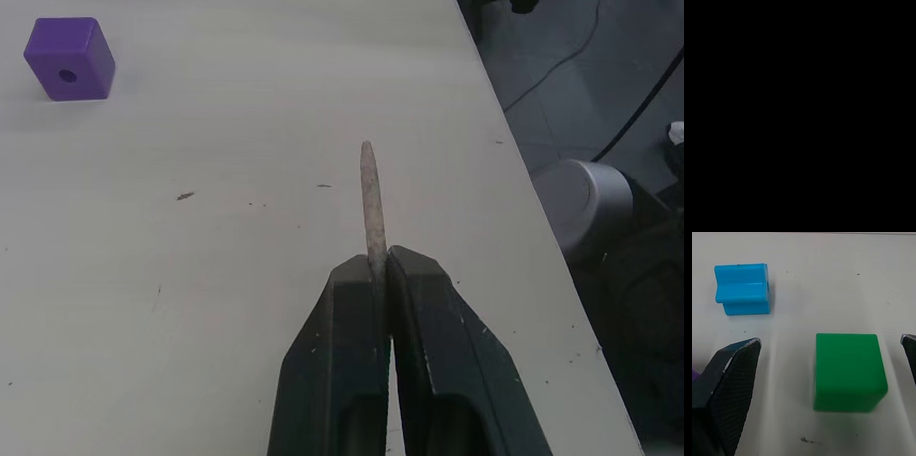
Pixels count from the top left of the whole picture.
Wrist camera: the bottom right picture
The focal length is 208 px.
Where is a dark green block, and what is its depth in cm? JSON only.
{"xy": [849, 371], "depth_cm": 8.5}
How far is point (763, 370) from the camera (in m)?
0.12
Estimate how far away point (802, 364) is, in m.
0.12
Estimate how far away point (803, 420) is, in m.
0.10
